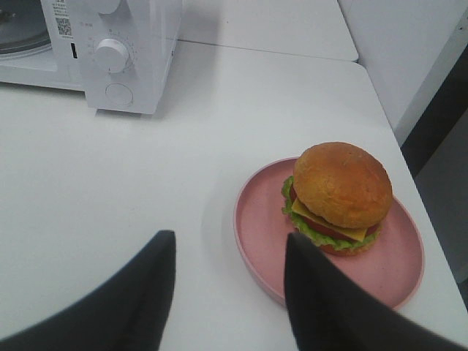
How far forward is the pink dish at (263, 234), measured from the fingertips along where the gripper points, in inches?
9.3 in
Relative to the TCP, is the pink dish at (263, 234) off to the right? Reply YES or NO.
YES
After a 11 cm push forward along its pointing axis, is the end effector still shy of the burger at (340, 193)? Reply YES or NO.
YES
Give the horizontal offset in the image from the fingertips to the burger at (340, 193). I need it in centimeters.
Right: 10.5 cm
